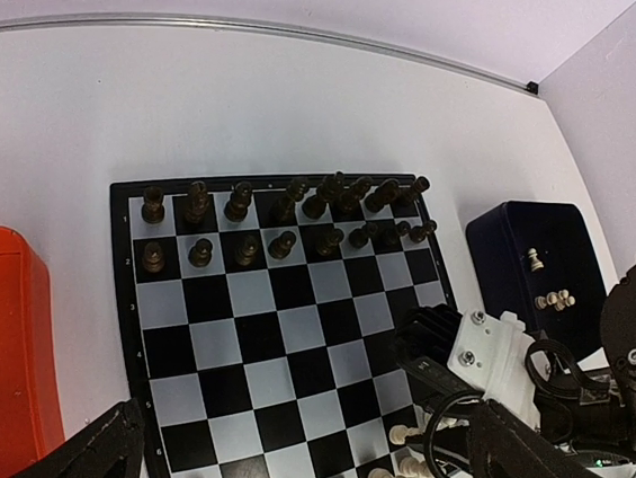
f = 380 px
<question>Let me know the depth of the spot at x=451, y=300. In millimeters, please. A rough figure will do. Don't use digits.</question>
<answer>Three hundred thirty-nine millimetres.</answer>
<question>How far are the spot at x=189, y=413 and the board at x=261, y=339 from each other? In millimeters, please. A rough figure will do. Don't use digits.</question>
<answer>Seventy-one millimetres.</answer>
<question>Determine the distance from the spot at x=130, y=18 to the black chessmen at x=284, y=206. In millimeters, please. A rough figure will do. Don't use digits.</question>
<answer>Two hundred ninety-six millimetres.</answer>
